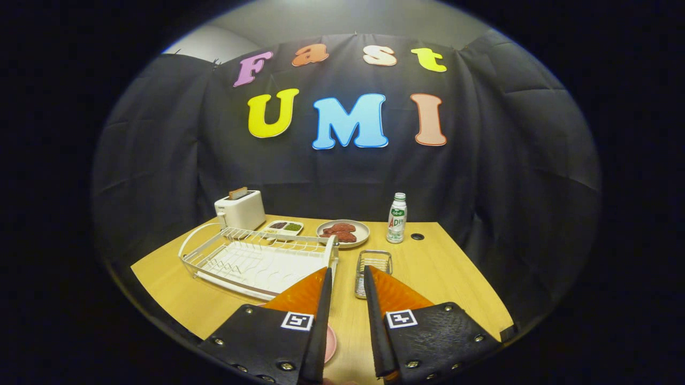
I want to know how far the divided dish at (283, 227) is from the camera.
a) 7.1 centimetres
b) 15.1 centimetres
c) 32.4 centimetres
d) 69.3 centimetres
d
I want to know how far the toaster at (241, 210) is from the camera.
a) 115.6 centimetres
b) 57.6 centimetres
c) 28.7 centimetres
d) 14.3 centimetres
b
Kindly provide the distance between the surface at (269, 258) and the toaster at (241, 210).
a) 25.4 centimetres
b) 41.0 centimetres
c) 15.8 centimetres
a
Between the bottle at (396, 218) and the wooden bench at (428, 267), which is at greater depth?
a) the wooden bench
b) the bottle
b
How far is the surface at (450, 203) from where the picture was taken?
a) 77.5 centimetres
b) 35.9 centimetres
a
